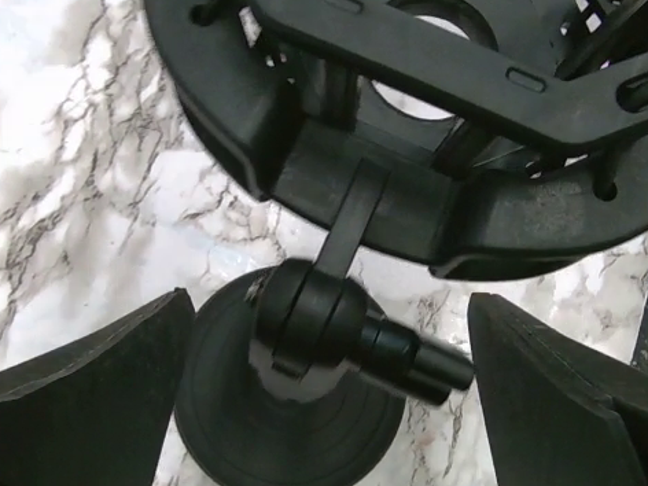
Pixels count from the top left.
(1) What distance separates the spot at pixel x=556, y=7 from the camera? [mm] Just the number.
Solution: 129
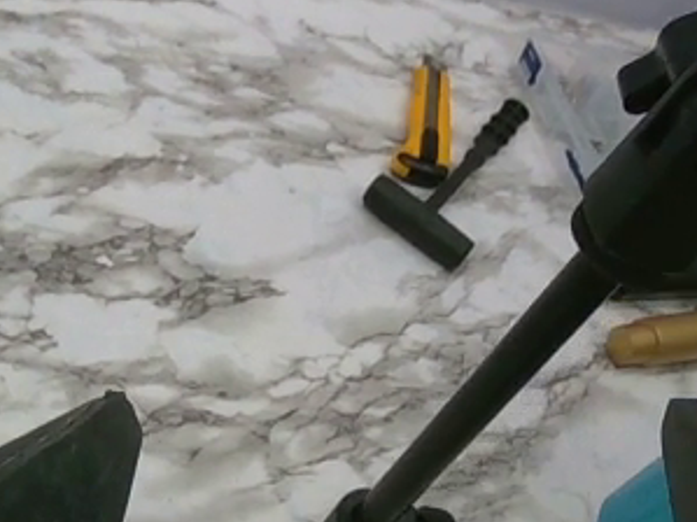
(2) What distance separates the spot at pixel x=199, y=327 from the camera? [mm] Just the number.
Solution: 458
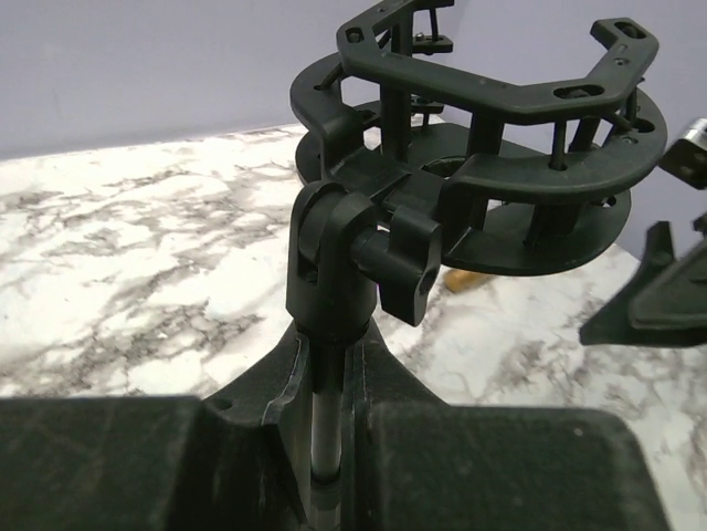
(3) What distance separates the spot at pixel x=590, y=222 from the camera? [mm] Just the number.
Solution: 118
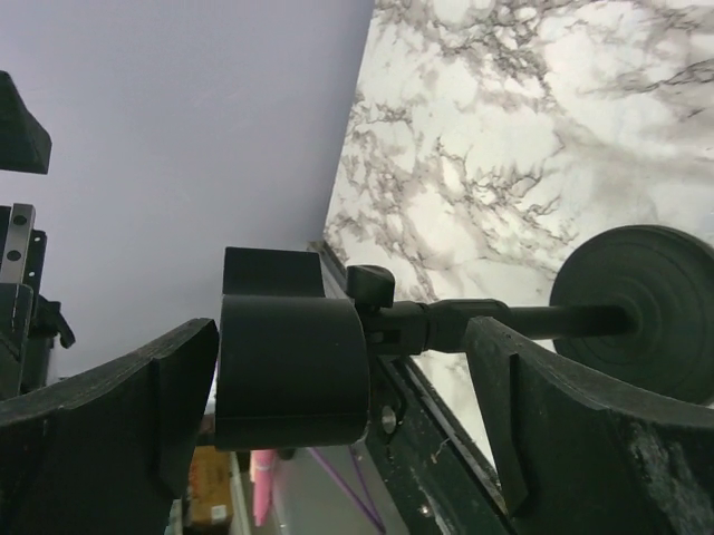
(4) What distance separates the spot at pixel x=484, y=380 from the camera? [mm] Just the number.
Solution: 130
